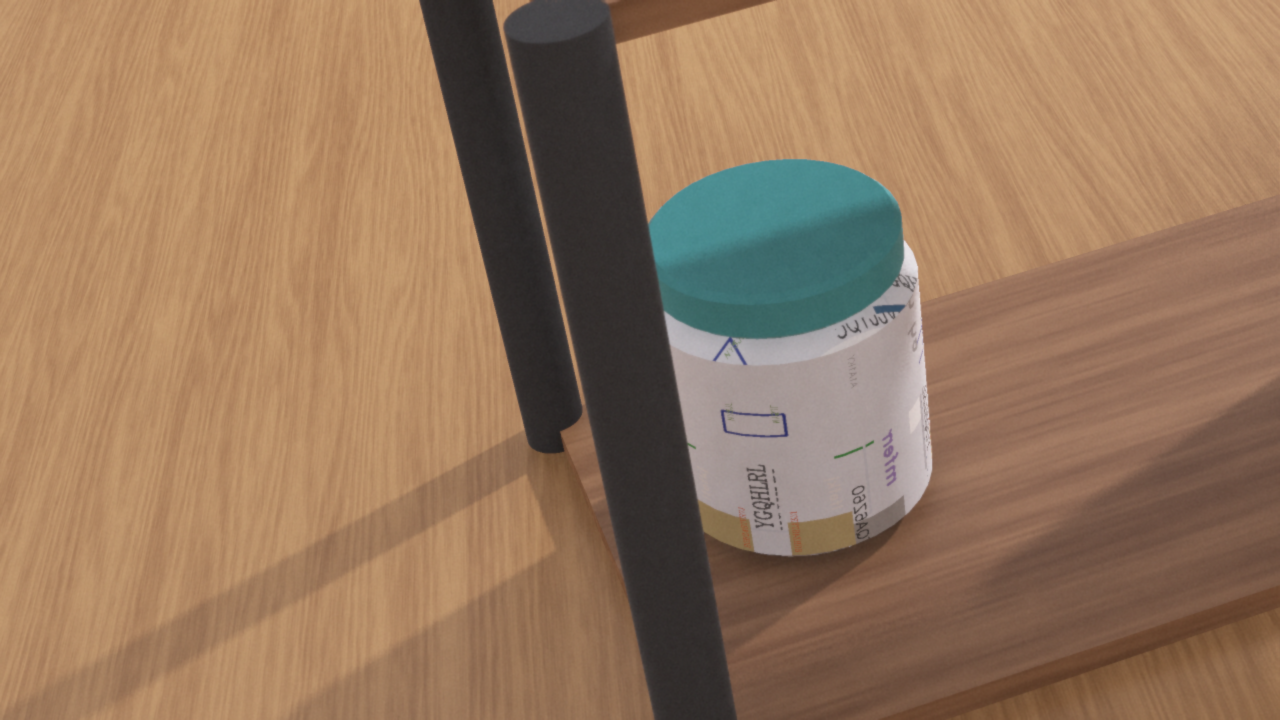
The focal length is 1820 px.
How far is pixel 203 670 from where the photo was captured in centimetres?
55.9

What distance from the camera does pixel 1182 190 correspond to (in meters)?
0.687

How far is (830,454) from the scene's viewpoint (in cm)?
51.6

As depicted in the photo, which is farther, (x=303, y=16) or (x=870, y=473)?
(x=303, y=16)

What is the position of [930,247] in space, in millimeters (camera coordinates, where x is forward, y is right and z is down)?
(682, 109, -42)

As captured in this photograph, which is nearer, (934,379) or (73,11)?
(934,379)

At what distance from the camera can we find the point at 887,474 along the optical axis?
1.738ft

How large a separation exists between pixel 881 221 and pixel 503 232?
12.4cm

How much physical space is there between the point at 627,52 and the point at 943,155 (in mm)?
184

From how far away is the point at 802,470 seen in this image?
0.518 m

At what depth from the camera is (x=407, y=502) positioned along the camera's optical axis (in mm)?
609

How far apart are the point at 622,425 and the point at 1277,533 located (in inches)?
8.91

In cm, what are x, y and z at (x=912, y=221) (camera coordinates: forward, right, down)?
(69.8, 10.4, -5.3)

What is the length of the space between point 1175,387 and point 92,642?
13.93 inches

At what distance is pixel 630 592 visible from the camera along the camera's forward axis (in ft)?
1.430

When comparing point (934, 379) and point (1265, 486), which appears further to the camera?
point (934, 379)

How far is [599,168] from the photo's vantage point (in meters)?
0.362

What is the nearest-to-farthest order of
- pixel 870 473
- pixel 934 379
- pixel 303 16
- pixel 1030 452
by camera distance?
pixel 870 473, pixel 1030 452, pixel 934 379, pixel 303 16

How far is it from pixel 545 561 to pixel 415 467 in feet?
0.239

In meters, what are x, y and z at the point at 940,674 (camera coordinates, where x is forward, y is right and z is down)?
(0.499, 0.082, 0.086)

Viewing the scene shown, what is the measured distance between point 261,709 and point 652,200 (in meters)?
0.286

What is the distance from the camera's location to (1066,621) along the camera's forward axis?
508 millimetres

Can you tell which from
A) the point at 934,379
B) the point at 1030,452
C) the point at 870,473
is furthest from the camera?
the point at 934,379
